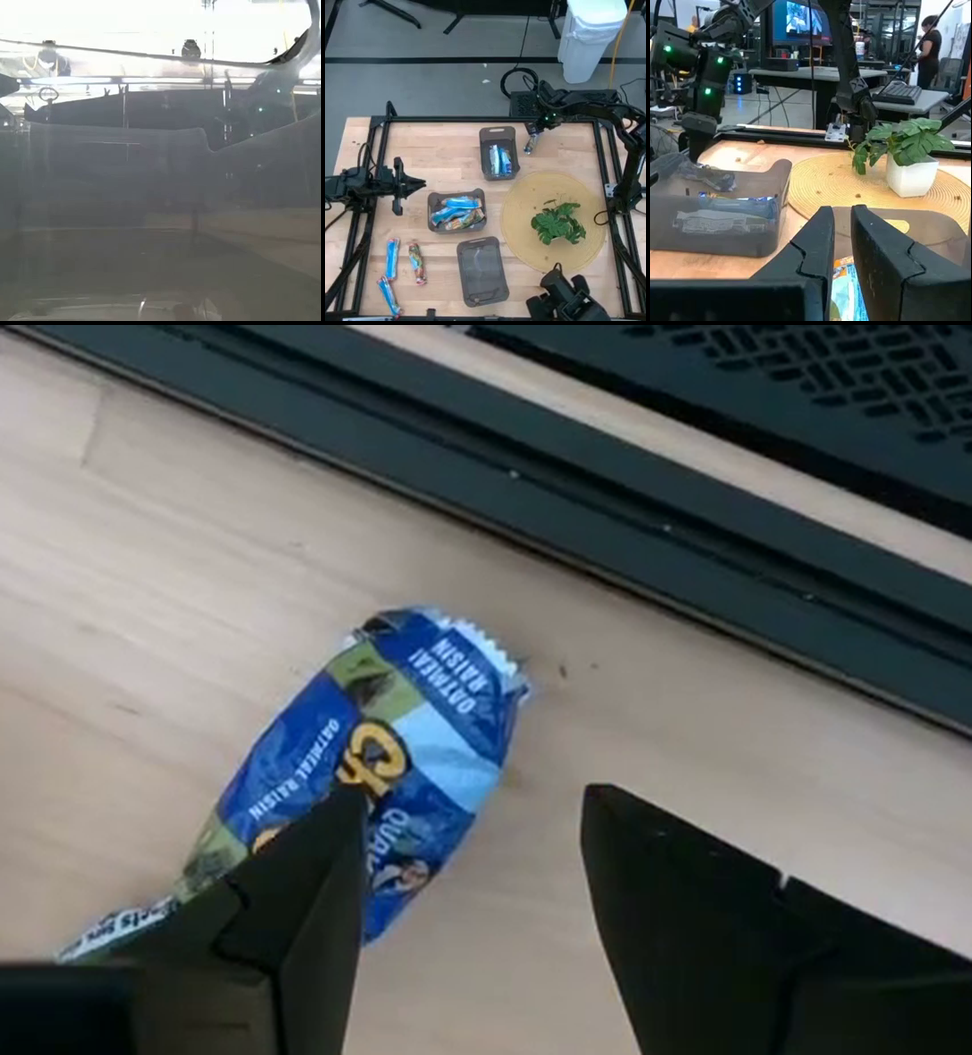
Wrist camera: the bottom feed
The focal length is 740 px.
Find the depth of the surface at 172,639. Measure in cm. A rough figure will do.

13 cm.

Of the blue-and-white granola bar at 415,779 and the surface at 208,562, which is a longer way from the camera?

The surface at 208,562.

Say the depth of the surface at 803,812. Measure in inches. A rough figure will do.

5 in.

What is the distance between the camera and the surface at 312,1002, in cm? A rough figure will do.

7 cm.

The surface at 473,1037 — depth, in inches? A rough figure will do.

6 in.

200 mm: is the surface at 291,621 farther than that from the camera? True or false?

False.

